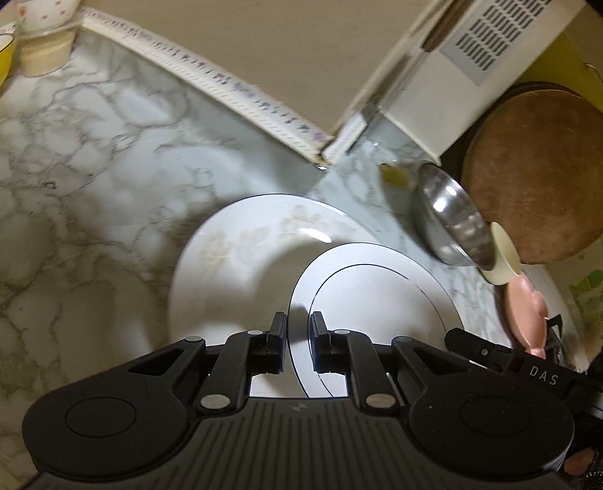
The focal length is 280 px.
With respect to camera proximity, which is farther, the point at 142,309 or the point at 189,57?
the point at 189,57

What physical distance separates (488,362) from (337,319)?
124 mm

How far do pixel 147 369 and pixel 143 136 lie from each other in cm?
24.5

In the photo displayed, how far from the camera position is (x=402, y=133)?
0.417 metres

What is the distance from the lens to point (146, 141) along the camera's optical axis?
0.233 metres

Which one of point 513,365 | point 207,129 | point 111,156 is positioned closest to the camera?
point 513,365

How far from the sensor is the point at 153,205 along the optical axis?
20.6 cm

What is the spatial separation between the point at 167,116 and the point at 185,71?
5.7 centimetres

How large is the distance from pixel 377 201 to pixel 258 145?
0.182m

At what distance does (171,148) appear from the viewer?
0.244 meters

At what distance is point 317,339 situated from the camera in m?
0.111

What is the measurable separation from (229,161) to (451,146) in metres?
0.371

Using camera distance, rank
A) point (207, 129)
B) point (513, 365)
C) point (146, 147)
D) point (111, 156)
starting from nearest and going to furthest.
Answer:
1. point (513, 365)
2. point (111, 156)
3. point (146, 147)
4. point (207, 129)

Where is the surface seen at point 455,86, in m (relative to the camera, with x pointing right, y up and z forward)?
(0.243, 0.254, 0.332)

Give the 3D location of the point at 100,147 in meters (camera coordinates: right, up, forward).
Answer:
(-0.185, 0.097, 0.204)

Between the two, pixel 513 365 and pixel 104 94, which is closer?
pixel 513 365

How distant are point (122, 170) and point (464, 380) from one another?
0.267 meters

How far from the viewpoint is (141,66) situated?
0.760ft

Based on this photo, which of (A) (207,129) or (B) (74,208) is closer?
(B) (74,208)

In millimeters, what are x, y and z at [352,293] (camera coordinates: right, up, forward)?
(39, -30, 197)

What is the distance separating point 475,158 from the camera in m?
0.382

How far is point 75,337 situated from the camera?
0.433 ft

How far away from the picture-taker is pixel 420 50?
0.818 feet
